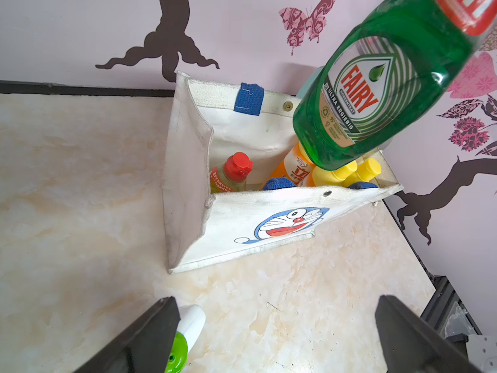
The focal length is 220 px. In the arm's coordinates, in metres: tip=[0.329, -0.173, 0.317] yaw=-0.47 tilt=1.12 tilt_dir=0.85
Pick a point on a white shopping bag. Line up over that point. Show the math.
White shopping bag: at (224, 226)
Where the gripper would land: (201, 328)
Gap right in the image ≈ 0.004 m
Gap up in the image ≈ 0.092 m
Image right, in the arm's axes = (cos(yaw), sin(yaw)) = (cos(-0.47), sin(-0.47)) = (0.892, -0.453)
Image up, in the arm's axes = (-sin(yaw), cos(yaw)) = (0.453, 0.892)
Move = gap right * image right + gap up * image up = 0.004 * (0.892, -0.453) + 0.092 * (0.453, 0.892) = (0.045, 0.080) m
New position = tip + move = (0.329, -0.173) + (0.045, 0.080) = (0.374, -0.093) m
Length of the move = sqrt(0.045^2 + 0.080^2) = 0.092 m
Lined up before moving (within 0.02 m)? 0.092 >= 0.02, so no
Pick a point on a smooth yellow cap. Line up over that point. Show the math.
Smooth yellow cap: at (369, 169)
Where the gripper would land: (201, 328)
Gap right in the image ≈ 0.195 m
Gap up in the image ≈ 0.190 m
Image right, in the arm's axes = (cos(yaw), sin(yaw)) = (cos(-0.47), sin(-0.47)) = (0.892, -0.453)
Image up, in the arm's axes = (-sin(yaw), cos(yaw)) = (0.453, 0.892)
Move = gap right * image right + gap up * image up = 0.195 * (0.892, -0.453) + 0.190 * (0.453, 0.892) = (0.260, 0.081) m
New position = tip + move = (0.329, -0.173) + (0.260, 0.081) = (0.589, -0.092) m
Length of the move = sqrt(0.260^2 + 0.081^2) = 0.272 m
Lined up before moving (within 0.02 m)? 0.272 >= 0.02, so no
